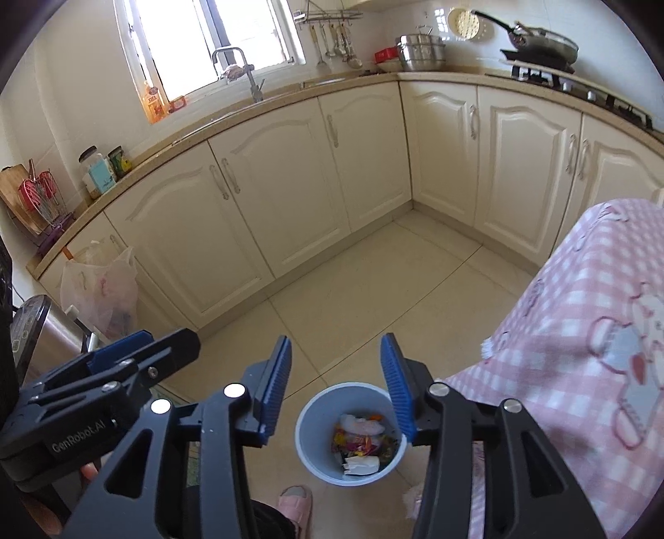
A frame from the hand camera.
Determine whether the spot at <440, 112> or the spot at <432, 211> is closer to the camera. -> spot at <440, 112>
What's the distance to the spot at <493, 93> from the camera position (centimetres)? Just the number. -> 57.8
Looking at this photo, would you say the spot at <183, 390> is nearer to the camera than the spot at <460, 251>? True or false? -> True
